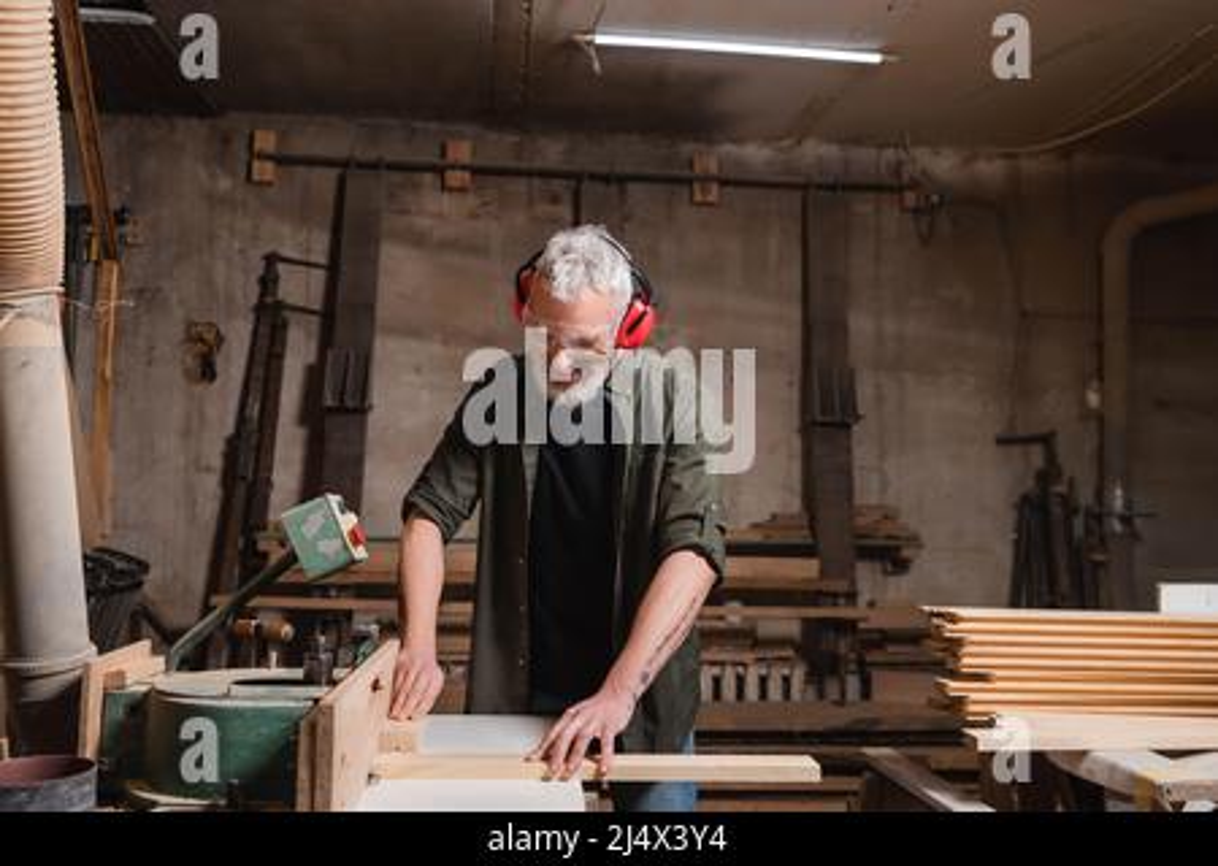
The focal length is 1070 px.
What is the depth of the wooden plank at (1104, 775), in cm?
179.6
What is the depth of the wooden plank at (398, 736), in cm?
165.2
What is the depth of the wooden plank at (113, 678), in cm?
151.3
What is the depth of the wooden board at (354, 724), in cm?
130.9
